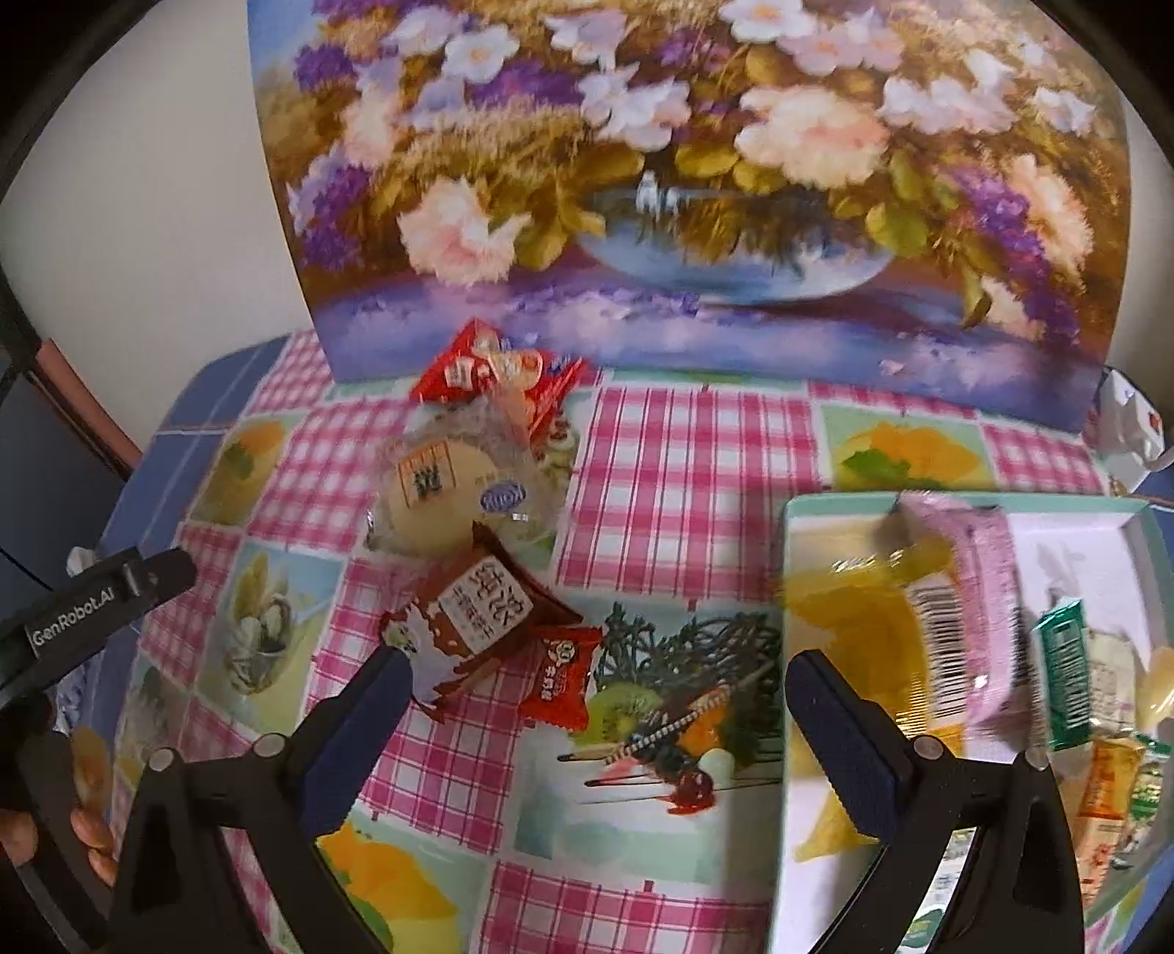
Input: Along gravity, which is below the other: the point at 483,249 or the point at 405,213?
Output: The point at 483,249 is lower.
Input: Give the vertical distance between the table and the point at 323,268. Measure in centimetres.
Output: Its height is 9.7 centimetres.
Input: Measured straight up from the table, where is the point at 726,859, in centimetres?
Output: It's 0.0 centimetres up.
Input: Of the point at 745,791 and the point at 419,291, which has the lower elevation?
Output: It's the point at 745,791.
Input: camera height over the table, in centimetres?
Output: The camera is at 18.2 centimetres.
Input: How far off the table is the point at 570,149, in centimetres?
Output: It's 13.1 centimetres up.
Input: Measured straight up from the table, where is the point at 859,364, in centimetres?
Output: Its height is 1.6 centimetres.
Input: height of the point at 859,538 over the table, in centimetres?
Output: It's 1.5 centimetres up.
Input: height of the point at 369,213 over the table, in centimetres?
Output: Its height is 12.3 centimetres.
